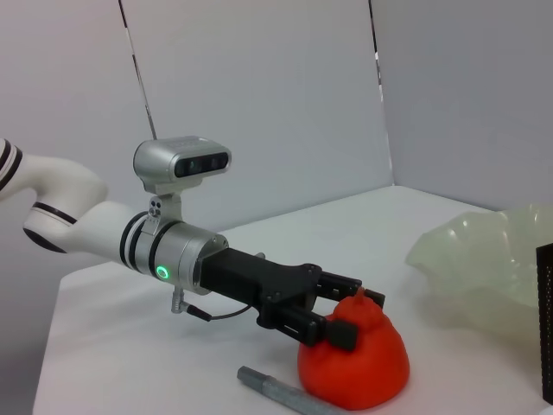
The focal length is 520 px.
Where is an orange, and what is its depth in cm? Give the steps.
Position in the image: (354, 364)
Opposite edges: (321, 399), (391, 323)
Size in the image = sqrt((391 - 321)**2 + (399 - 323)**2) = 103 px
Real size ~ 7.5 cm
Distance = focal length * real size / size in the image = 520 * 7.5 / 103 = 37.9 cm
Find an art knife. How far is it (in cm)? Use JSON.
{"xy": [276, 392], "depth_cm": 40.2}
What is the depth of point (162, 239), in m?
0.46
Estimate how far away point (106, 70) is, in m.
0.78
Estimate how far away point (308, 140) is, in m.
0.90
